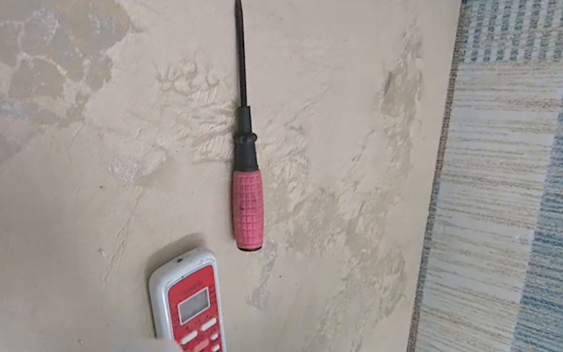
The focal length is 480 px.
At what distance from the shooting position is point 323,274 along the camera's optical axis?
0.477 metres

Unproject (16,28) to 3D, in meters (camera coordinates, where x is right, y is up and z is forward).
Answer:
(-0.128, 0.068, 0.220)

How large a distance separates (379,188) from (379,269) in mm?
90

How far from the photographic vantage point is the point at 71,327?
0.262 m

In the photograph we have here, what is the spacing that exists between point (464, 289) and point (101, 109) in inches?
21.86

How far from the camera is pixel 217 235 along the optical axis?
1.163ft

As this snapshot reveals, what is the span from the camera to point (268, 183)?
394mm

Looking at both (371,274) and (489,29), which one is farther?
(489,29)

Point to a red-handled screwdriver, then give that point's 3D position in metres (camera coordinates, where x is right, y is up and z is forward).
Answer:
[245, 170], at (-0.029, 0.003, 0.351)

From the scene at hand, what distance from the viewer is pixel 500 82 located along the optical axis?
64.7cm

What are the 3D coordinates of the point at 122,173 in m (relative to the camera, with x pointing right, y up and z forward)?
(-0.096, 0.001, 0.280)

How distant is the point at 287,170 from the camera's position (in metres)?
0.411

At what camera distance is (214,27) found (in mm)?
326

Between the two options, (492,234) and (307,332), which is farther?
(492,234)

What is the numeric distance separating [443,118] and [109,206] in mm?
510

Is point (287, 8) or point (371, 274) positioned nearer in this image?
point (287, 8)

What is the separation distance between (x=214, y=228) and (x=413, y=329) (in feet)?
1.495

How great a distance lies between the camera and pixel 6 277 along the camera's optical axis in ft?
0.744
